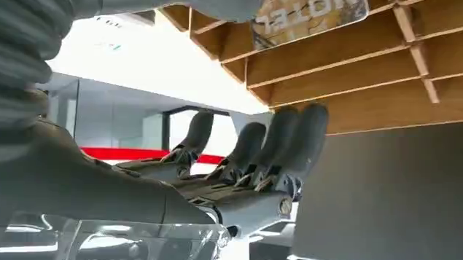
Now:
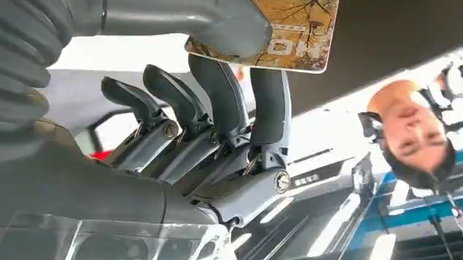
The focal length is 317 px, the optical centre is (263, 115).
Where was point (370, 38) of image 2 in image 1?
[430, 216]
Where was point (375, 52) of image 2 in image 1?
[429, 236]
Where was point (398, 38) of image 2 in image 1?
out of view
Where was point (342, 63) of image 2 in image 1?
[386, 227]
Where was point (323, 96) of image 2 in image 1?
[350, 252]
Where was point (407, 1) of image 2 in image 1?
out of view
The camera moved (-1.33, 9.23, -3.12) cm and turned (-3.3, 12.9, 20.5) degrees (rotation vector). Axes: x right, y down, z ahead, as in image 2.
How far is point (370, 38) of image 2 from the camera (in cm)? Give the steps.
In image 1: (430, 216)
Lens distortion: small
Corrected for the turn = (430, 216) rotated by (3.3, -12.9, -20.5) degrees = (366, 142)
Shift in y = 142 − 38 = 104 px
Pixels from centre = 142 − 115 = 27 px
Depth = (focal length × move down − pixels from centre × move ahead) ÷ shift = (317 × 9.23 − 27 × (-3.12)) ÷ 104 = (2925.91 − (-84.24)) ÷ 104 = 3010.15 ÷ 104 = 28.9 cm
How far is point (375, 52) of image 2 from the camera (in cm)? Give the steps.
In image 1: (429, 236)
Lens distortion: small
Corrected for the turn = (429, 236) rotated by (3.3, -12.9, -20.5) degrees = (370, 159)
Shift in y = 159 − 52 = 107 px
Pixels from centre = 159 − 115 = 44 px
Depth = (focal length × move down − pixels from centre × move ahead) ÷ shift = (317 × 9.23 − 44 × (-3.12)) ÷ 107 = (2925.91 − (-137.28)) ÷ 107 = 3063.19 ÷ 107 = 28.6 cm
